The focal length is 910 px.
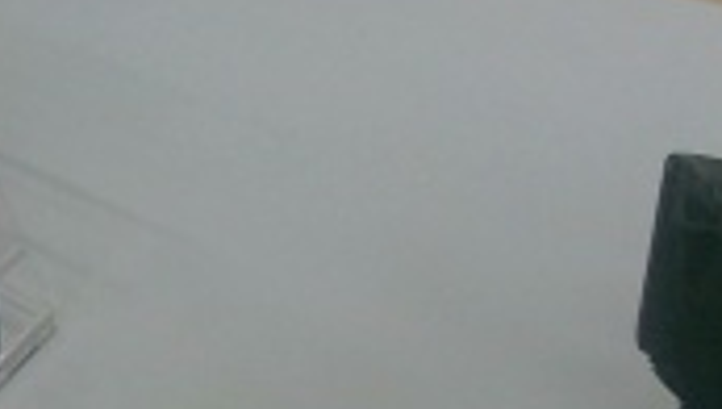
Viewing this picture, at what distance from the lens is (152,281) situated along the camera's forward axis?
25.4 cm

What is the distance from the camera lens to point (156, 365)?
23.4cm

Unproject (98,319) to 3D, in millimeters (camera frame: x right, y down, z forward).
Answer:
(-73, 32, 245)

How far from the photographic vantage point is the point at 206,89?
1.045 ft

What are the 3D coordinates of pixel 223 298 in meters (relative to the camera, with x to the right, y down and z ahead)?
(-0.039, 0.026, 0.250)

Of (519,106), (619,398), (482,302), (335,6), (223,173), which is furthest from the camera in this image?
(335,6)

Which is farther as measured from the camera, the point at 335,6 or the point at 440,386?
the point at 335,6

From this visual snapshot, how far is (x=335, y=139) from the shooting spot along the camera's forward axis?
0.978ft

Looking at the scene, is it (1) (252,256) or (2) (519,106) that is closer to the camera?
(1) (252,256)

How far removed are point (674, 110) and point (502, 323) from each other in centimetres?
10.7

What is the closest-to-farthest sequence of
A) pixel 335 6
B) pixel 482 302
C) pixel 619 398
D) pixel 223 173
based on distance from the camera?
pixel 619 398 → pixel 482 302 → pixel 223 173 → pixel 335 6

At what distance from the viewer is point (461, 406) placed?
22.5 cm

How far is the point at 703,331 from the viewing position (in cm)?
9.8

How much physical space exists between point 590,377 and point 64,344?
13.7 cm

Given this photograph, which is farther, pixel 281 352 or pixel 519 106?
pixel 519 106

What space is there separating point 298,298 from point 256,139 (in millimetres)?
70

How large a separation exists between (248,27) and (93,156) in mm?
86

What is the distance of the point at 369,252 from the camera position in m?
0.261

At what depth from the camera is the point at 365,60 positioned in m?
0.329

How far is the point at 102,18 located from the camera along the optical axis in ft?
1.164

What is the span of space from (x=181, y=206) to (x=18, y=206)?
0.053 meters

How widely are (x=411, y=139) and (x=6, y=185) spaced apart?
132 mm

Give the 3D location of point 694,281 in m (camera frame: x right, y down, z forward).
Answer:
(0.034, 0.008, 0.099)
